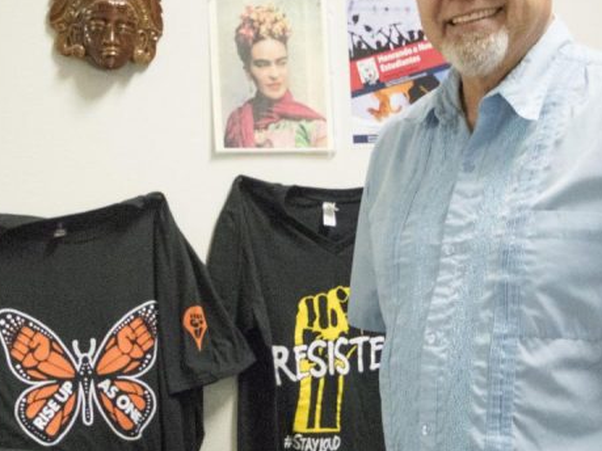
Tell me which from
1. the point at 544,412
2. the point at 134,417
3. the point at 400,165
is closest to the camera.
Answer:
the point at 544,412

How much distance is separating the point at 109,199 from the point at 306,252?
1.57ft

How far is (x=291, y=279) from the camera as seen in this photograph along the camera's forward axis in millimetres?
2233

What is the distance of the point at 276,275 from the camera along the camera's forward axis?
222 centimetres

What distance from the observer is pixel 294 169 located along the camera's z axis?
2293 millimetres

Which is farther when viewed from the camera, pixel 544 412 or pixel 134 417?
pixel 134 417

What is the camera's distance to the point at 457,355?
3.85ft

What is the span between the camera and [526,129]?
1215 mm

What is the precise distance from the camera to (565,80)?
123 cm

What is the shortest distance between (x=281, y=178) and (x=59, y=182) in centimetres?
53

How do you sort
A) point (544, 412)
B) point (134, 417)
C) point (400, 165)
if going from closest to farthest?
point (544, 412) → point (400, 165) → point (134, 417)

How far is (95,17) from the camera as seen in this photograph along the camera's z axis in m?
2.06

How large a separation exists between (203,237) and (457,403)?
1.13 metres

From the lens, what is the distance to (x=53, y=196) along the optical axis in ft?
6.82

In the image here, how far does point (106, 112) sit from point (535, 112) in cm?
119

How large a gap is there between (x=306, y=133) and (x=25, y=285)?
76 centimetres

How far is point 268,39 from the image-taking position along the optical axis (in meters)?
2.26

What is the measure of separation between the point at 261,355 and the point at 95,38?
81cm

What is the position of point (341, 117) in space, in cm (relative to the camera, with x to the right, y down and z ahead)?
(10, -26, 234)

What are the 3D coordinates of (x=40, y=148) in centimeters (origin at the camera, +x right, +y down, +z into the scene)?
(-58, -17, 207)

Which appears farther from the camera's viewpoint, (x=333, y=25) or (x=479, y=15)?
(x=333, y=25)

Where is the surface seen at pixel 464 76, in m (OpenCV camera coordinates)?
(0.22, -0.20, 1.30)

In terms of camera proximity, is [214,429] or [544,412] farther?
[214,429]
